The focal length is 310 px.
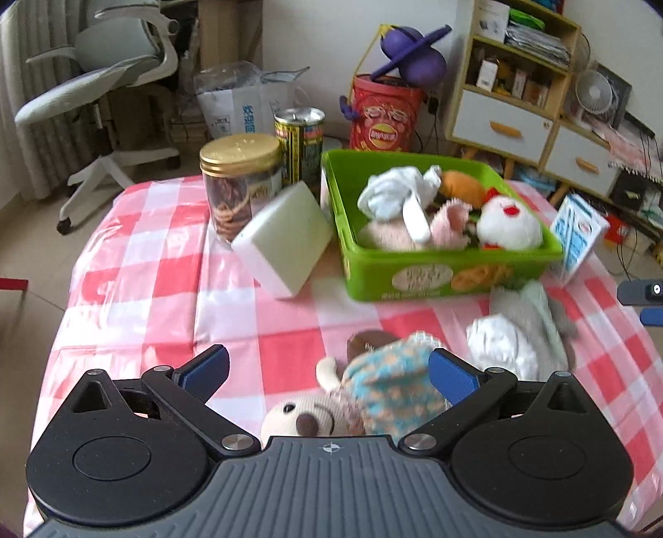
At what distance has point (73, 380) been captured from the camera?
0.202 metres

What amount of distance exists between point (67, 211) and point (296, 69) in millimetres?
1073

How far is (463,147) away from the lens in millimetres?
1063

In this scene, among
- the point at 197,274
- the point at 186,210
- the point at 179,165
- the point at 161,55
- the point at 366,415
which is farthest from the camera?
the point at 179,165

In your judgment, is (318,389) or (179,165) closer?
(318,389)

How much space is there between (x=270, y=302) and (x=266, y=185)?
0.370 ft

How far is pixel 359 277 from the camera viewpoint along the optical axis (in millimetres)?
264

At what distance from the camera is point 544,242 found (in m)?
0.298

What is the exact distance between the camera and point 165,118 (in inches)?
42.54

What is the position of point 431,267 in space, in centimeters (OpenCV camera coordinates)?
(8.7, -1.1, 25.9)

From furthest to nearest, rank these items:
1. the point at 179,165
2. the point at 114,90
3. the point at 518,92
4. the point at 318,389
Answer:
1. the point at 179,165
2. the point at 518,92
3. the point at 114,90
4. the point at 318,389

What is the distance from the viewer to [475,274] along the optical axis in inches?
10.89

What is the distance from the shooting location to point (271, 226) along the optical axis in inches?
10.13

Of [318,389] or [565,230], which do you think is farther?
[565,230]

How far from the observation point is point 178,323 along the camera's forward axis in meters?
0.260

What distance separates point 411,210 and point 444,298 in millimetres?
101

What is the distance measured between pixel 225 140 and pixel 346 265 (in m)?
0.183

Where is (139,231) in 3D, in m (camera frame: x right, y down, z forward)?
(-0.248, -0.062, 0.345)

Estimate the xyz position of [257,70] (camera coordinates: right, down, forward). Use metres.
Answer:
(-0.255, -0.733, 0.886)

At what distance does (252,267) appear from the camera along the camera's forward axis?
0.262 meters

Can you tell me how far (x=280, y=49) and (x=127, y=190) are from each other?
106.0 cm

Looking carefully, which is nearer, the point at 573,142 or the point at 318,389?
the point at 318,389

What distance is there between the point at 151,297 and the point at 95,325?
0.236 ft
